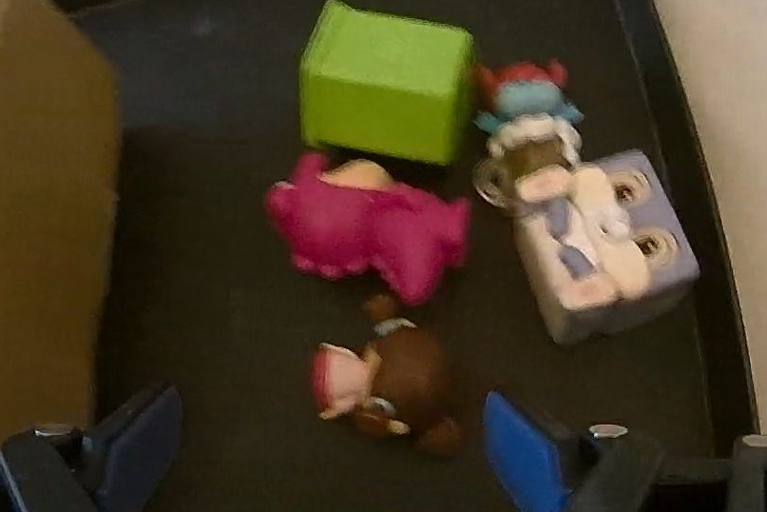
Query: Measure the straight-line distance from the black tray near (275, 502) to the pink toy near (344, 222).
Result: The actual distance between the black tray near (275, 502) and the pink toy near (344, 222) is close to 3.7 inches.
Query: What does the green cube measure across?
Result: The estimated width of the green cube is 2.2 inches.
